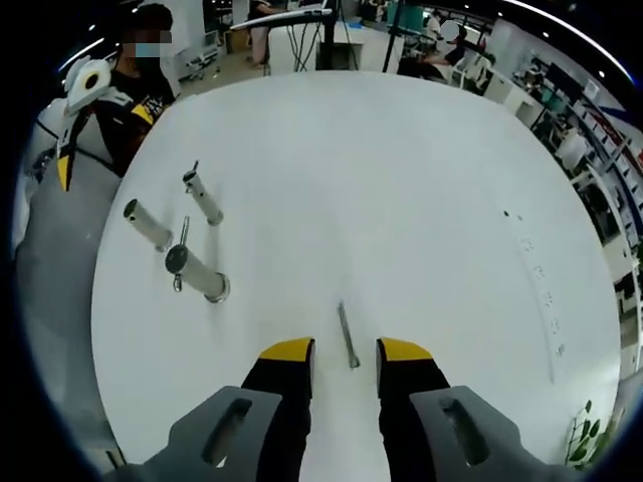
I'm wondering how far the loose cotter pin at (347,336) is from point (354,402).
5.4 cm

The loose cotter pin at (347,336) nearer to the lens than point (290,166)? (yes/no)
yes

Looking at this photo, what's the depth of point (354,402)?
12.8 cm

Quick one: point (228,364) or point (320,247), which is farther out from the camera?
point (320,247)

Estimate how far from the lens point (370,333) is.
15.3 cm

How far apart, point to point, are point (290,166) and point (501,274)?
27.0 cm

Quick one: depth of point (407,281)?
17.5 cm

